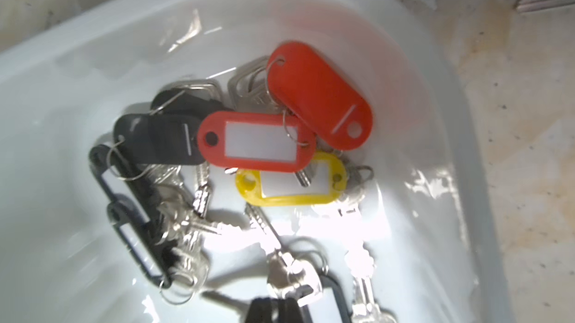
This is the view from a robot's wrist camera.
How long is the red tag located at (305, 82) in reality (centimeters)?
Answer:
~5 centimeters
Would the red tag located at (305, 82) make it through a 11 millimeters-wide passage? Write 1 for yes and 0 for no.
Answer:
0
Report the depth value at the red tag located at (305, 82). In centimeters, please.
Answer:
~12 centimeters
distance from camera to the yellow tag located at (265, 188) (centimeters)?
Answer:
~13 centimeters
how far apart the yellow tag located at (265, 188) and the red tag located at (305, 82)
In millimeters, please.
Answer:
~45 millimeters
